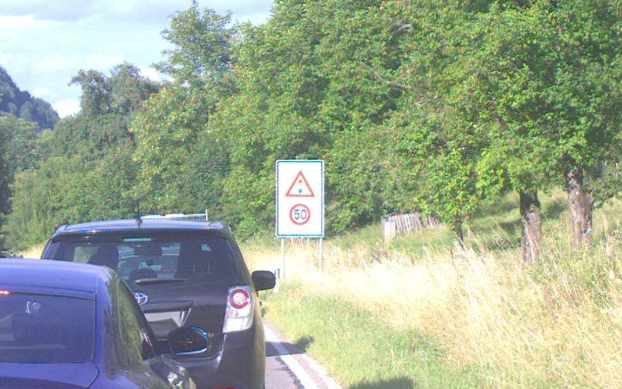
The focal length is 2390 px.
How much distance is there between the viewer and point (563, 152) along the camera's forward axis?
3552 centimetres

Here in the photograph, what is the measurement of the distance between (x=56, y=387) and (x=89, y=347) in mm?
186

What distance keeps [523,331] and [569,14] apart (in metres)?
14.3

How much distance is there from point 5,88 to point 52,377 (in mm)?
65886

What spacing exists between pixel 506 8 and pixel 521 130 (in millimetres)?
1846

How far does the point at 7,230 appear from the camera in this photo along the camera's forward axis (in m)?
71.0

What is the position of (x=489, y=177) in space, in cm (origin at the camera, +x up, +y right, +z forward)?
(28, 301, 4060)

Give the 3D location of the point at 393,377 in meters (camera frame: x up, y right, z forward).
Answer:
(-1.77, 0.80, 23.25)

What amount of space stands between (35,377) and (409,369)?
1575 centimetres

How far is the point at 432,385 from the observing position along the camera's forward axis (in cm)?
2030

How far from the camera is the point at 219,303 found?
656 inches

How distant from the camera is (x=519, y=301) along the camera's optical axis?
2493 cm

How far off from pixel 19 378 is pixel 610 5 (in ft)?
90.1

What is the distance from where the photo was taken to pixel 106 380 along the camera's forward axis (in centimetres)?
818

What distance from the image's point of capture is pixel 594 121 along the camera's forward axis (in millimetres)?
35508

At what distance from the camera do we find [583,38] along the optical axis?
115ft

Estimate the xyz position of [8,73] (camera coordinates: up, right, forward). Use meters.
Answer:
(3.69, -9.31, 73.32)

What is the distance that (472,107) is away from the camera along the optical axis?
36.4m
